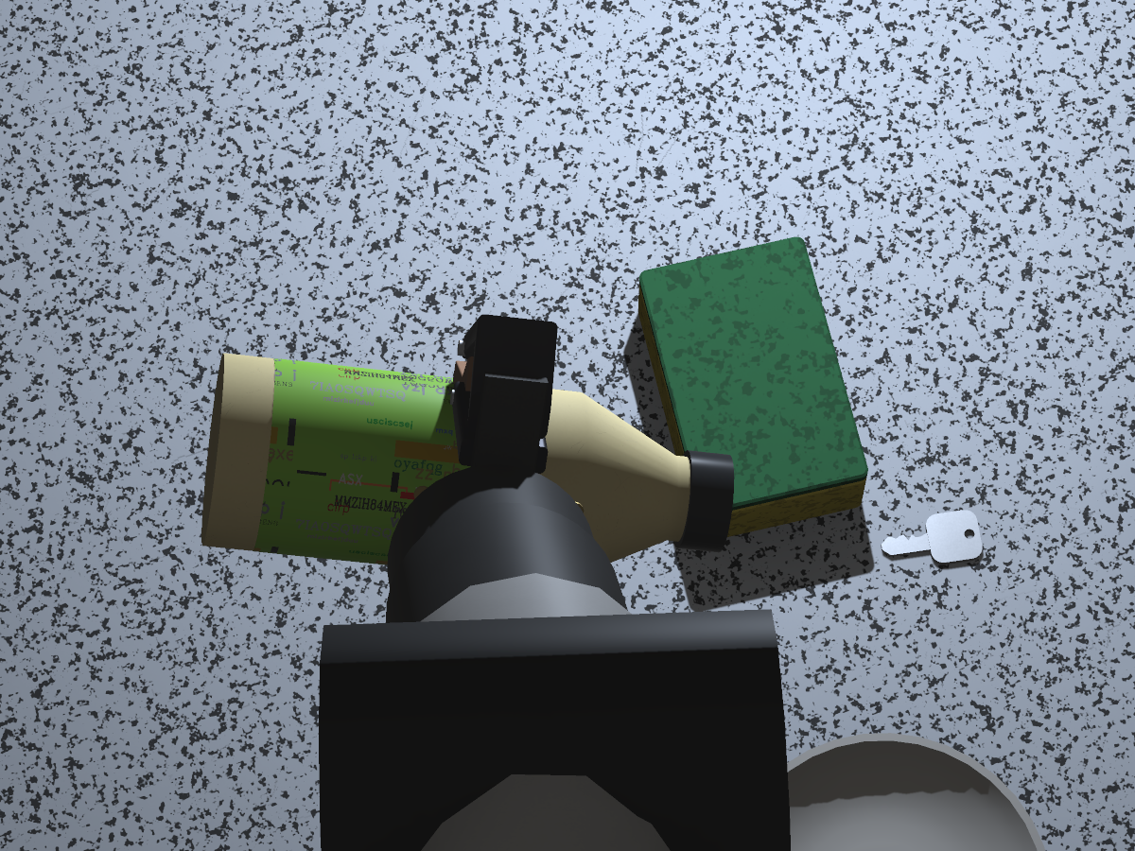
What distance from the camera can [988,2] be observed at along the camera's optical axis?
63.82 inches

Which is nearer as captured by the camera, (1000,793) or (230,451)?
(230,451)

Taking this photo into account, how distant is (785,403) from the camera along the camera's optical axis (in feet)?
4.987

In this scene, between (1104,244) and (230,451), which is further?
(1104,244)

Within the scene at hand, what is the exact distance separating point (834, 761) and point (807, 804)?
2.0 cm

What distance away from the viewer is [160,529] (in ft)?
5.071

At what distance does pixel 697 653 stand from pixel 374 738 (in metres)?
0.078

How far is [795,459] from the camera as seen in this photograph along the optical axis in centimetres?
151.2

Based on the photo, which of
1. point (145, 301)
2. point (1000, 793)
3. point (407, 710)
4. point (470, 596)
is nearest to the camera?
point (407, 710)

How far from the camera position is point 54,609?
5.035ft

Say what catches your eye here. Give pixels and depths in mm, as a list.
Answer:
- key [941,539]: 1540 mm

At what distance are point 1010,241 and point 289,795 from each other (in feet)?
1.200

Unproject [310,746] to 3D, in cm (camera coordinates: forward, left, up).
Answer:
(151.6, 9.9, -12.4)

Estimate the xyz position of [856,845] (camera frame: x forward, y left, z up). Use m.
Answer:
(1.497, -0.110, -0.160)

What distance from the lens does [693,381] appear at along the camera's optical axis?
1.523 meters

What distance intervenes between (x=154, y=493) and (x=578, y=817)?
2.279 feet

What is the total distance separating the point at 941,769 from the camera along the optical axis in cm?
149.3

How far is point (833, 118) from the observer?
160.4 cm
